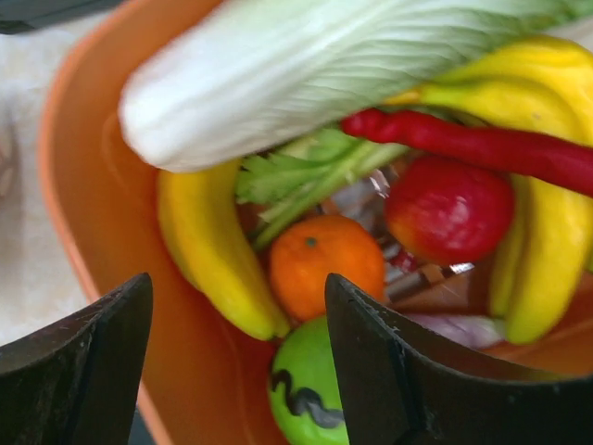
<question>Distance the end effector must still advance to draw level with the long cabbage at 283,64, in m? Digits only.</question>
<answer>0.086</answer>
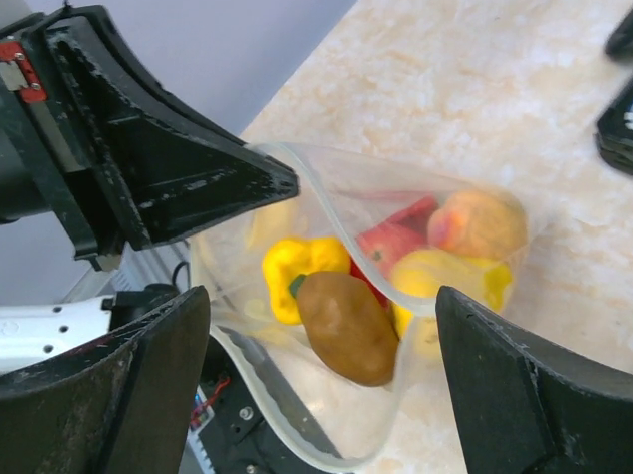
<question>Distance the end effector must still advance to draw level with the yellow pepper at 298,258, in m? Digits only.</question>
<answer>0.128</answer>
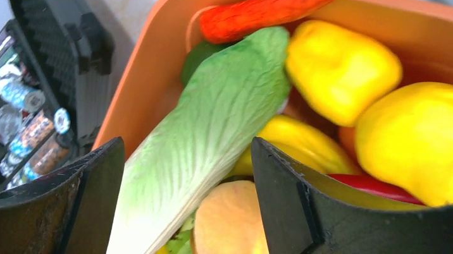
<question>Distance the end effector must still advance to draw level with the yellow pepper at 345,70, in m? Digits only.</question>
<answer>0.071</answer>
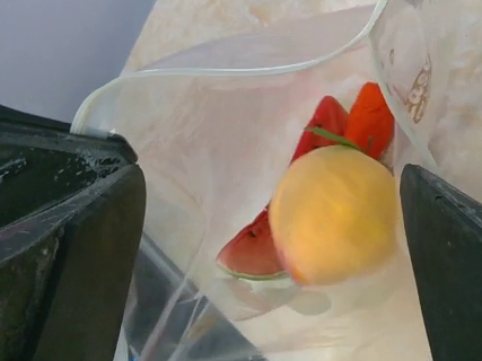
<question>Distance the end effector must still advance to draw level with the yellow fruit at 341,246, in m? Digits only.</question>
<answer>0.024</answer>
